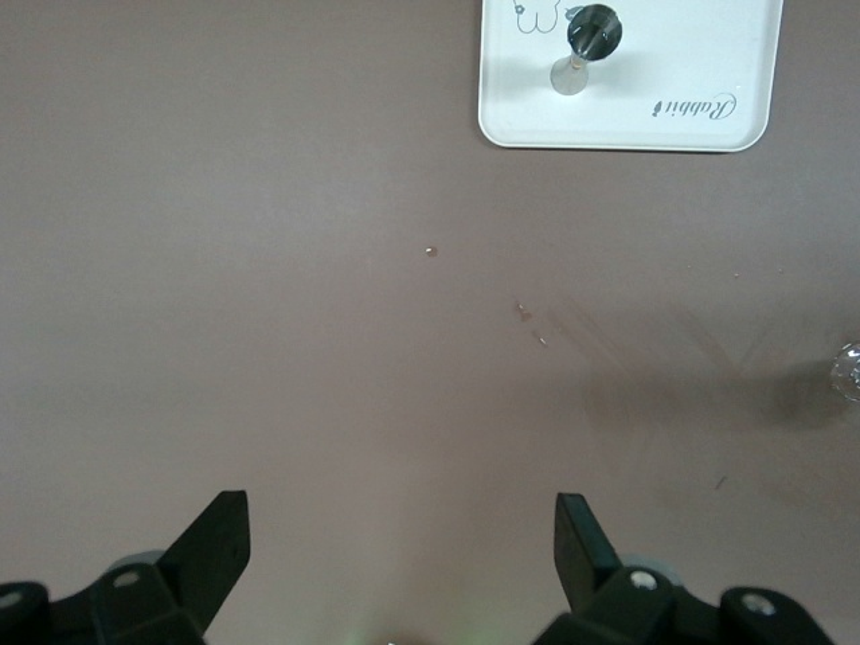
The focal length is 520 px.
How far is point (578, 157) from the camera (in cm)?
57.8
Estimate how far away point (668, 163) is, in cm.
57.2
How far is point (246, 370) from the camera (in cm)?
64.1
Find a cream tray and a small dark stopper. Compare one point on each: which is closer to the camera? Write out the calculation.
Cream tray: at (699, 121), depth ≈ 56.3 cm
Small dark stopper: at (593, 27), depth ≈ 44.9 cm
Comparison: 44.9 < 56.3
Closer: small dark stopper
